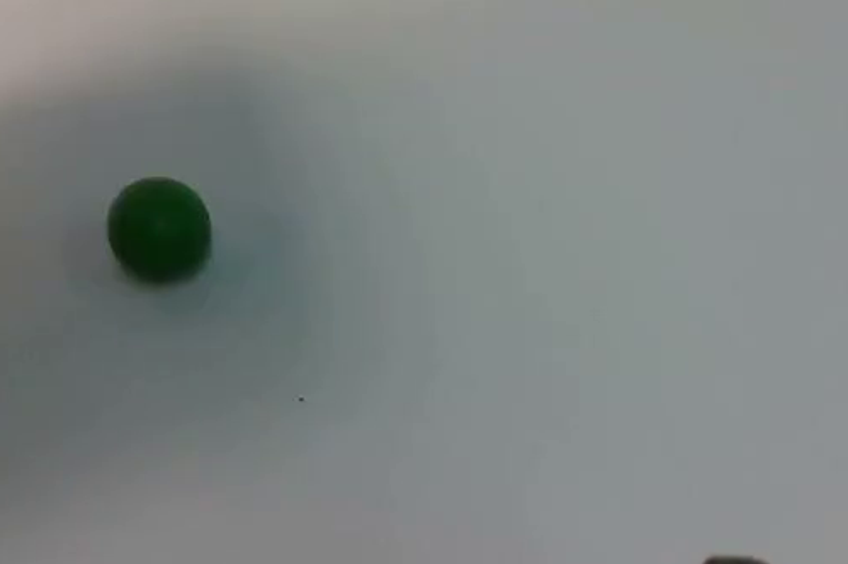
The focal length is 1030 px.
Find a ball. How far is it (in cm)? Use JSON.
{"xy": [157, 226], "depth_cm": 43.5}
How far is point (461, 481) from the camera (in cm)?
41.6
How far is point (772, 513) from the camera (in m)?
0.409
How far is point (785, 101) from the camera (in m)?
0.505
